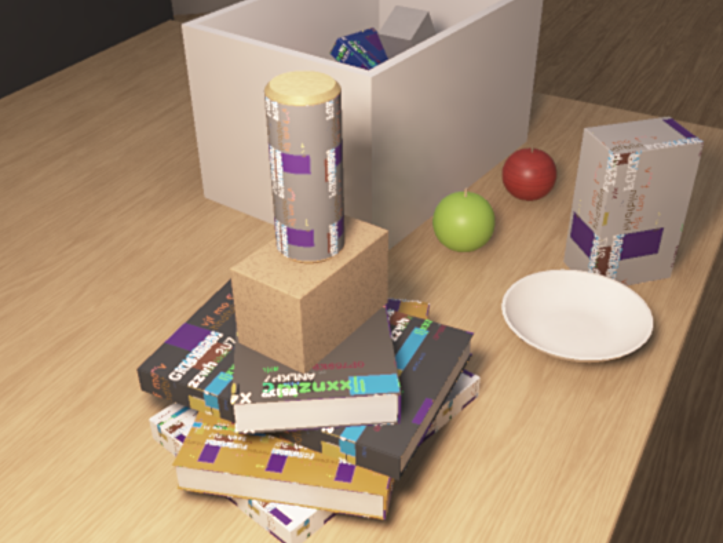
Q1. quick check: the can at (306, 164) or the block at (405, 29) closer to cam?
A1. can

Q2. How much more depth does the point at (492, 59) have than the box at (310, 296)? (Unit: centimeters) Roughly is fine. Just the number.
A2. 43

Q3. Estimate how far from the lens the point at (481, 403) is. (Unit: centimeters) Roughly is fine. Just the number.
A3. 79

